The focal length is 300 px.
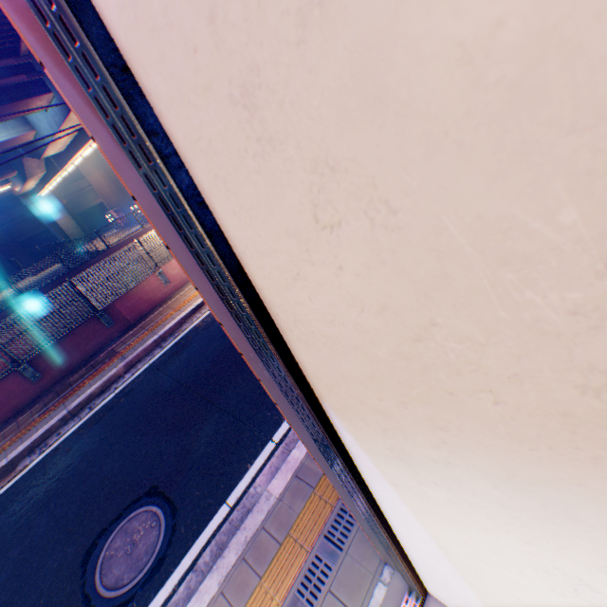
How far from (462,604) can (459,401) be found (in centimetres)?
255

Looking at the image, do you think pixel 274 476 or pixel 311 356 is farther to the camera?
pixel 274 476

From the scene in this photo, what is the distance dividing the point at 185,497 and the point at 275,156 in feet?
17.9

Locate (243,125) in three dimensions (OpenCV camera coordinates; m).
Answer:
(-0.11, -0.34, 0.58)

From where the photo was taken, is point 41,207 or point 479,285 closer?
point 479,285

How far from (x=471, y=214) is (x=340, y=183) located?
0.22 metres

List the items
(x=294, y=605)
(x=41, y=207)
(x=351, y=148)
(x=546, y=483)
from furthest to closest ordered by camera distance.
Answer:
(x=41, y=207) > (x=294, y=605) > (x=546, y=483) > (x=351, y=148)

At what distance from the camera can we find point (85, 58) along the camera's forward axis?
64 centimetres

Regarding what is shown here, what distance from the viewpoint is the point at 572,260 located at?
1.31 ft

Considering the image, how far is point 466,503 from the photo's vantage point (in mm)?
1063

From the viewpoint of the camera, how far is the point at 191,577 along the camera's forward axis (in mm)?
3697

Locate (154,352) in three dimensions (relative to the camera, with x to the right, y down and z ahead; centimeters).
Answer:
(-429, 140, 872)

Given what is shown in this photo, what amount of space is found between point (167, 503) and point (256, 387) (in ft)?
7.36

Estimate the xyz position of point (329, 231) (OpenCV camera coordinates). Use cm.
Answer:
(5, -15, 62)

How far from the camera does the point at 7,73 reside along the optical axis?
11.4 m

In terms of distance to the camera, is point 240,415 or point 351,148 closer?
point 351,148

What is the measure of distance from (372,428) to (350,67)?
3.55ft

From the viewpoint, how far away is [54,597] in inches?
163

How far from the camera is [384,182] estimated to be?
1.59 ft

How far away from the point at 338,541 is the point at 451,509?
270 centimetres

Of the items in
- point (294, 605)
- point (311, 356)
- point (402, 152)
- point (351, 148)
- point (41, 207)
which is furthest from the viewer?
point (41, 207)

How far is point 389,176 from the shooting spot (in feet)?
1.55

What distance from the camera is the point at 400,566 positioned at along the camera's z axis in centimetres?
237
